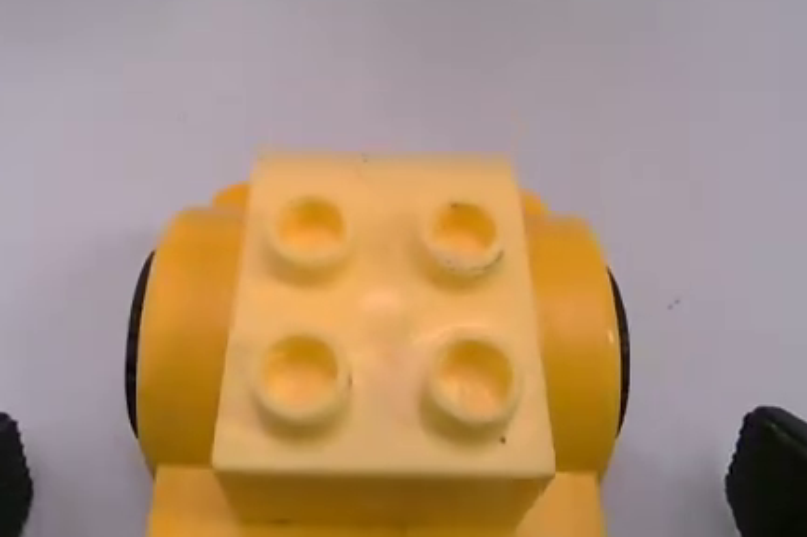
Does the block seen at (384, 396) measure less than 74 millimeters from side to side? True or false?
True

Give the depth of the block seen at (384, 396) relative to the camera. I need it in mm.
The block seen at (384, 396) sits about 70 millimeters away.

